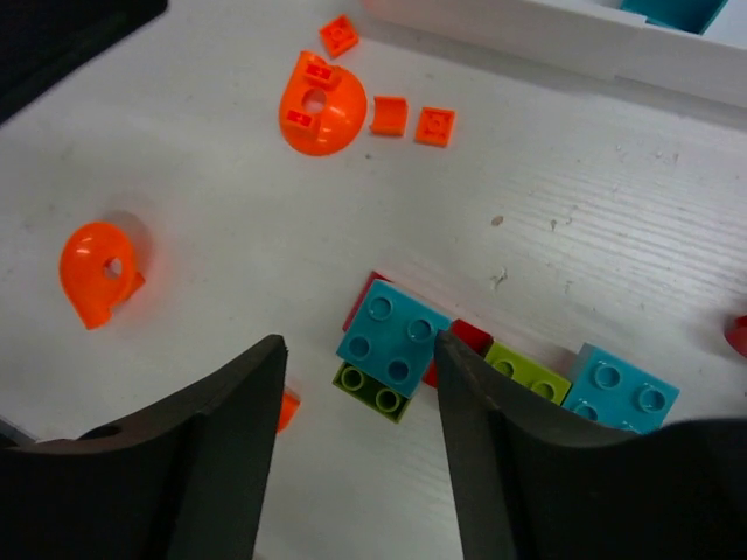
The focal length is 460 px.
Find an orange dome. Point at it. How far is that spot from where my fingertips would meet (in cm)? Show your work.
Where the fingertips would meet: pixel (359, 343), depth ≈ 14.9 cm
Orange dome: pixel (99, 268), depth ≈ 24.5 cm
Forward = object depth - fingertip depth = 24.5 - 14.9 = 9.6 cm
Right of the fingertips ≈ -14.2 cm
Down from the fingertips ≈ -2.7 cm
Total distance = √(forward² + right² + down²) = √(9.6² + (-14.2)² + (-2.7)²) = 17.4 cm
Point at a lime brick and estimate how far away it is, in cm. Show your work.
Pixel: (525, 371)
Edges: (488, 352), (566, 394)
Apparent span = √((566 - 488)² + (394 - 352)²) = 89 px
Actual span ≈ 3.1 cm
Distance = focal length × actual span / apparent span = 460 × 3.1 / 89 = 16.0 cm
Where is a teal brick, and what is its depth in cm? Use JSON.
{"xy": [619, 391], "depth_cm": 16.2}
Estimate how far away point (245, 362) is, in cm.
11.5
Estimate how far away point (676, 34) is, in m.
0.162
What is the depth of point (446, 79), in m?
0.221
